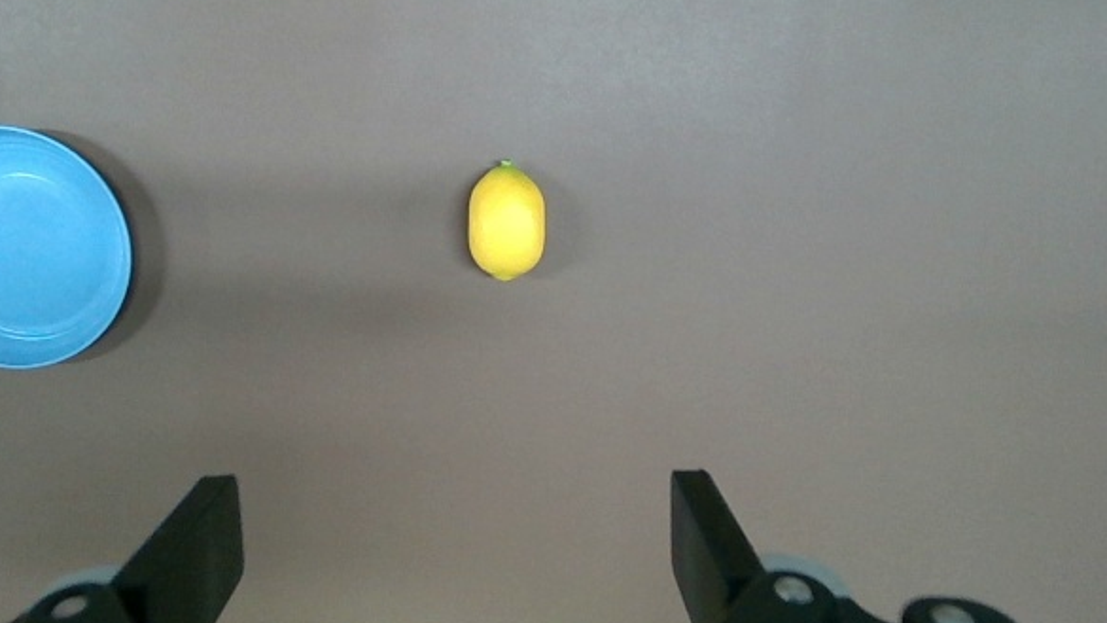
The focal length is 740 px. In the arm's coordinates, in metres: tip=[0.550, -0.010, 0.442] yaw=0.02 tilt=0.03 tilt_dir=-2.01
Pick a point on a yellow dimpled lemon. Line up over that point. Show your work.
Yellow dimpled lemon: at (508, 201)
Going straight down, the gripper lands at: (493, 220)
Offset right in the image ≈ 0.011 m
Offset up in the image ≈ 0.014 m
Image right, in the arm's axes = (cos(yaw), sin(yaw)) = (cos(0.02), sin(0.02)) = (1.000, 0.020)
Image up, in the arm's axes = (-sin(yaw), cos(yaw)) = (-0.020, 1.000)
Move = offset right * image right + offset up * image up = 0.011 * (1.000, 0.020) + 0.014 * (-0.020, 1.000) = (0.011, 0.014) m
New position = tip + move = (0.550, -0.010) + (0.011, 0.014) = (0.561, 0.004) m
Length of the move = sqrt(0.011^2 + 0.014^2) = 0.018 m
Lined up to begin with (within 0.02 m)? 0.018 < 0.02, so yes
